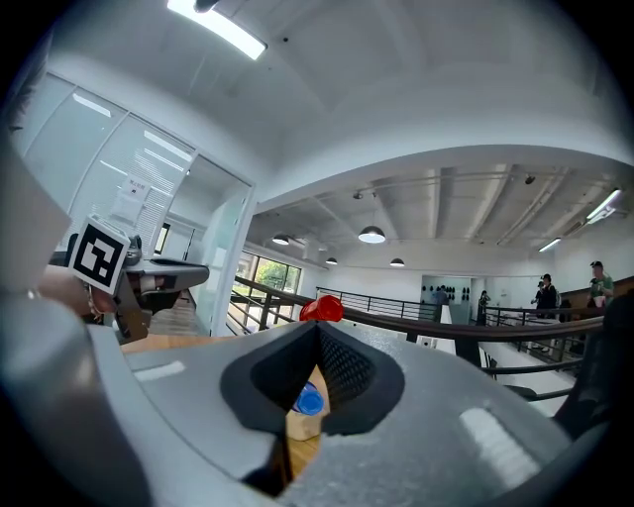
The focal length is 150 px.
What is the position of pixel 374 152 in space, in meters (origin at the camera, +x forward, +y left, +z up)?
(1.131, -0.501, 0.841)

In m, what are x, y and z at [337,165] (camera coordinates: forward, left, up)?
(1.363, -0.194, 0.813)

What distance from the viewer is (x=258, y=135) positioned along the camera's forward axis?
6.648 ft

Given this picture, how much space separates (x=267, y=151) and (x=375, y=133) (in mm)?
1808

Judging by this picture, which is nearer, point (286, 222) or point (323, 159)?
point (323, 159)

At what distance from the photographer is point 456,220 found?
146.42 inches

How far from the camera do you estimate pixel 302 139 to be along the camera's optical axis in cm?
204.8

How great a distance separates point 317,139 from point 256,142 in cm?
104.3

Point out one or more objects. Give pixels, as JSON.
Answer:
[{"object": "blue cup", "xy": [309, 398]}]

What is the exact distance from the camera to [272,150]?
89.34 inches

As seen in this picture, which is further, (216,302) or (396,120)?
(216,302)

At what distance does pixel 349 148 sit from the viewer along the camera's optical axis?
134.5 cm

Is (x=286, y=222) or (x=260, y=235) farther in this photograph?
(x=286, y=222)

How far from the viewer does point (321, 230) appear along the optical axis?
6.230 metres

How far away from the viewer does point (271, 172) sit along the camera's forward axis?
7.473ft

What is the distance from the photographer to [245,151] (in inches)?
74.75

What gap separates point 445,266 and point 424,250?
1.035 meters

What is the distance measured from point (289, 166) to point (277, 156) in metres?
0.630
